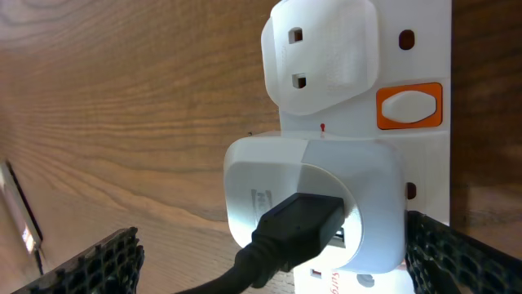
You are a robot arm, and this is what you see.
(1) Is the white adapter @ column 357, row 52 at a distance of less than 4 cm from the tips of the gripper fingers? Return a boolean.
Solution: False
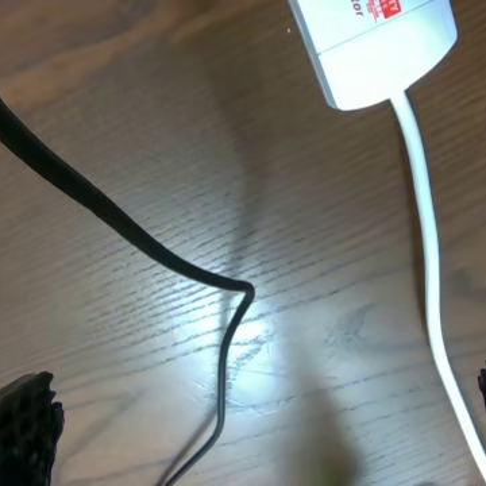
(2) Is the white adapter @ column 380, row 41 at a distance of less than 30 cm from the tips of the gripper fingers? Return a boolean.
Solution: True
